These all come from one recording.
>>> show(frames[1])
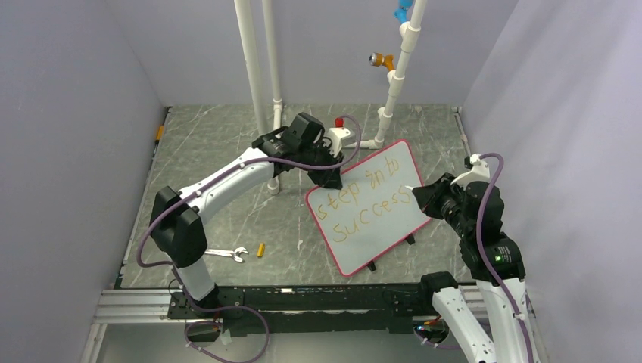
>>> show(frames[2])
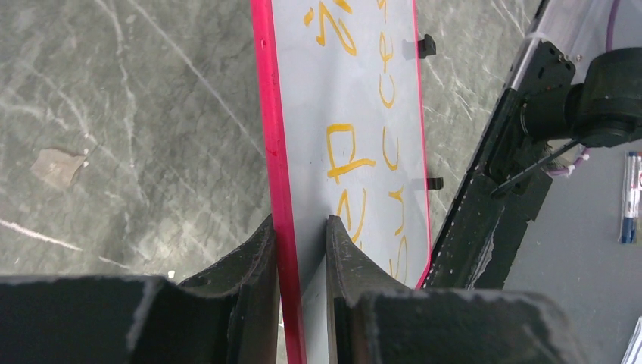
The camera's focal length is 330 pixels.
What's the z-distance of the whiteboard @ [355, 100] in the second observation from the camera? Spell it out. eighteen centimetres
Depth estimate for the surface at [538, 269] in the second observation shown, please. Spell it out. forty-five centimetres
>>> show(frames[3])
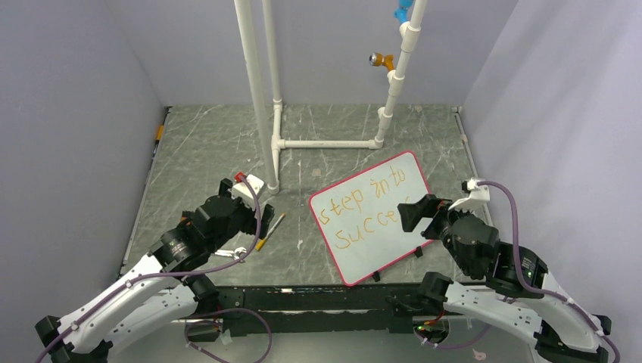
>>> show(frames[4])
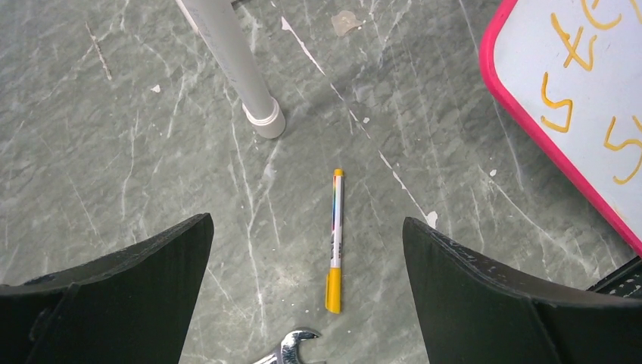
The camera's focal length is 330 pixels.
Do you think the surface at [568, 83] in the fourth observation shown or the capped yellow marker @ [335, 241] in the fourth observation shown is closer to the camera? the surface at [568, 83] in the fourth observation shown
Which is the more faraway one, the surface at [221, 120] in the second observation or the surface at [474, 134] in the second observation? the surface at [474, 134] in the second observation
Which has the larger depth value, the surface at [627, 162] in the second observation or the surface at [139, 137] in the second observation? the surface at [627, 162] in the second observation
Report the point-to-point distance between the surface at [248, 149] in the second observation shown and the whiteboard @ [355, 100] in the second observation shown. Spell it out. seventeen centimetres
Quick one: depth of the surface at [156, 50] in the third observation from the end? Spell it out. twenty-nine centimetres
